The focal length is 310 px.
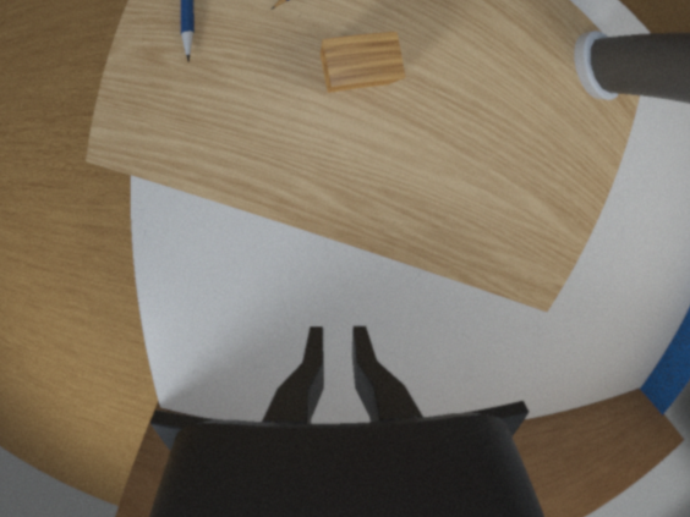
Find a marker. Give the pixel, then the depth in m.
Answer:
[187, 9], 0.194 m

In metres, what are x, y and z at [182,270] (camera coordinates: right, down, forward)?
(-0.180, 0.015, 0.316)

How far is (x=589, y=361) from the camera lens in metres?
0.49

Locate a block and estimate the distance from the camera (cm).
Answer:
(361,61), 20.3 cm

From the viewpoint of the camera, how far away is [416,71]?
0.26 meters

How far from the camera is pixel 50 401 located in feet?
4.73

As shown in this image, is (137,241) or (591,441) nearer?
(137,241)

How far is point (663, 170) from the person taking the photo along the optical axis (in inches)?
13.02

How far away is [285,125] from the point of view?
10.50 inches

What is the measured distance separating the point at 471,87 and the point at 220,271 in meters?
0.33

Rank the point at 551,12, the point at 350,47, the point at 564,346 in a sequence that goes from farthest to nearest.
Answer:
the point at 564,346
the point at 551,12
the point at 350,47

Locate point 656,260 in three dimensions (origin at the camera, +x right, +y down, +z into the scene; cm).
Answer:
(63.2, 1.2, 41.3)

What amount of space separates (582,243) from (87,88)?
1498 millimetres

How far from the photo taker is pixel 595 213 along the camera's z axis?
345mm

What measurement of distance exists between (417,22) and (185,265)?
13.76 inches

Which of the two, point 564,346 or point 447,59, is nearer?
point 447,59

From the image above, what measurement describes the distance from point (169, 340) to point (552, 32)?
60.9 centimetres

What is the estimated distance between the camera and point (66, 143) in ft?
2.74

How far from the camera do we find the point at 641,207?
35.4cm
